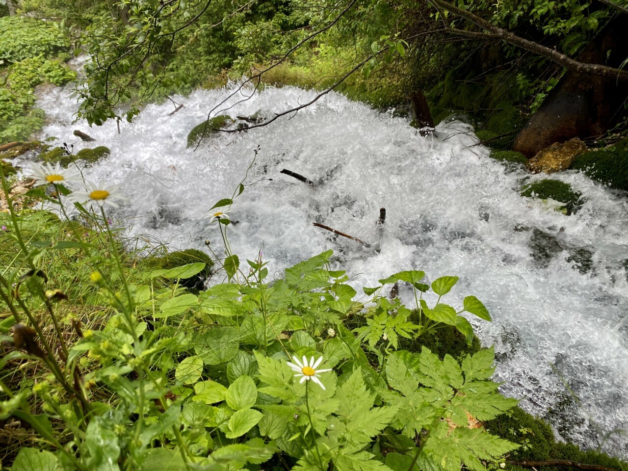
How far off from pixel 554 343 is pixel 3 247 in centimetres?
368

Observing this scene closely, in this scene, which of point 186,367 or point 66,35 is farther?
point 66,35

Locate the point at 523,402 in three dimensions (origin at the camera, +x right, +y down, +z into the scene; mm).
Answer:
(1199, 955, 1870)

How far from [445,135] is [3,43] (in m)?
15.3

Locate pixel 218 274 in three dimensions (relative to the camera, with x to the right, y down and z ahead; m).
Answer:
(-0.87, 0.35, 2.98)

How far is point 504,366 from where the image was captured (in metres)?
2.11

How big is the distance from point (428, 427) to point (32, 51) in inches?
657

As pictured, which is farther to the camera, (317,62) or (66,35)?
(317,62)

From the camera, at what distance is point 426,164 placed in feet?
14.8

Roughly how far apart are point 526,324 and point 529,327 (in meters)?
0.04

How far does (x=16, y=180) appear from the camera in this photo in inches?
167

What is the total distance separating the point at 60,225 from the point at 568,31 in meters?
4.80

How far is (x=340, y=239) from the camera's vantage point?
3.84m

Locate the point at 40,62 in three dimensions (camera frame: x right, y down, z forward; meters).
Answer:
(-9.29, -5.88, 11.11)

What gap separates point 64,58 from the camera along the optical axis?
1188cm

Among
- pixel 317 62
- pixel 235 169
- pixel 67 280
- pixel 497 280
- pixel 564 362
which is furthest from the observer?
pixel 317 62

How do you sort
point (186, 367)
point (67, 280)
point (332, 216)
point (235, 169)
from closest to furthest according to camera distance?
point (186, 367) → point (67, 280) → point (332, 216) → point (235, 169)

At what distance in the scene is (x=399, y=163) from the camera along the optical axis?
184 inches

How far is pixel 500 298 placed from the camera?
2.73 metres

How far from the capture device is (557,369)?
211cm

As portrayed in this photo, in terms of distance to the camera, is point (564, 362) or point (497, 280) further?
point (497, 280)

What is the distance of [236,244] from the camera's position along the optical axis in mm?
3953

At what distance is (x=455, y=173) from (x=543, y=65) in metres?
1.70
